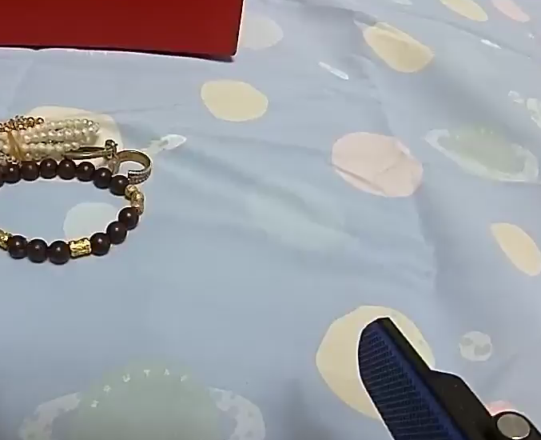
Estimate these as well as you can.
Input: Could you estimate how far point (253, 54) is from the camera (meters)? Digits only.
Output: 0.28
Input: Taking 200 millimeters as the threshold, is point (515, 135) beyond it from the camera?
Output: Yes
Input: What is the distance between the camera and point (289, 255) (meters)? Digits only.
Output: 0.19
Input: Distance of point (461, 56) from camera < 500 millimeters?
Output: Yes
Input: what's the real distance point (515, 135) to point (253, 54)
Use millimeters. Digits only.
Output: 172
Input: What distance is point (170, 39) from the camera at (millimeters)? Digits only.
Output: 252
